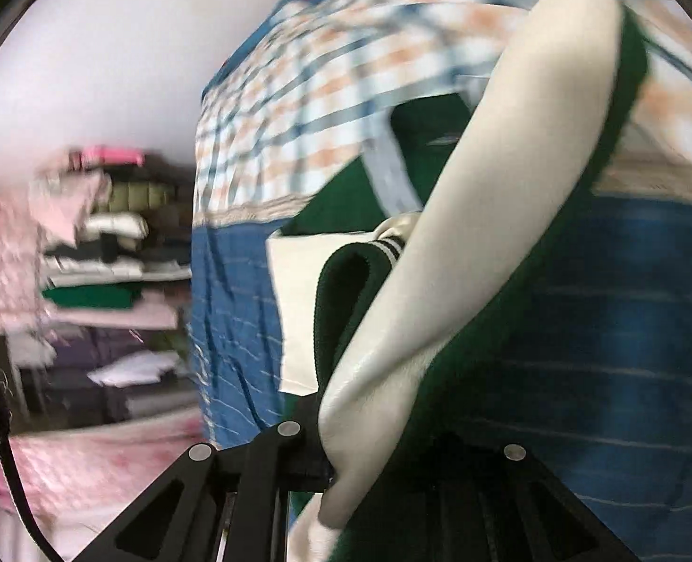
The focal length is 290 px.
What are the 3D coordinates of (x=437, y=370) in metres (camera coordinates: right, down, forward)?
(0.026, 0.025, 0.077)

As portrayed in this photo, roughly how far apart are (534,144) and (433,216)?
0.118 feet

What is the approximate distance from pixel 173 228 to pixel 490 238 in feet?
6.650

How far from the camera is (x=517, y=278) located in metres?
0.070

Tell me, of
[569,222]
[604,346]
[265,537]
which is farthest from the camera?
[604,346]

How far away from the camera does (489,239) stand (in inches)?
2.71

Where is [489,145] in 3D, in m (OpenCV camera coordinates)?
(0.037, -0.036, 0.064)

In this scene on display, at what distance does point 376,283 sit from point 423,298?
0.054 feet

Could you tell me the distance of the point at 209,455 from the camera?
0.203ft

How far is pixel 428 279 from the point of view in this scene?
72mm

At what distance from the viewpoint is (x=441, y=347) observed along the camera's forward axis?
0.254ft

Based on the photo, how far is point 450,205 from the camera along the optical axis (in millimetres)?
69

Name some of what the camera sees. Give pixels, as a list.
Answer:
- pink cloth (75, 458)
- checked blanket (310, 96)

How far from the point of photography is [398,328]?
0.073m

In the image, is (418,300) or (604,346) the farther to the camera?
(604,346)

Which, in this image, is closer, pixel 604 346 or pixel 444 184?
pixel 444 184

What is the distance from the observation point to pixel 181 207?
1.691 metres
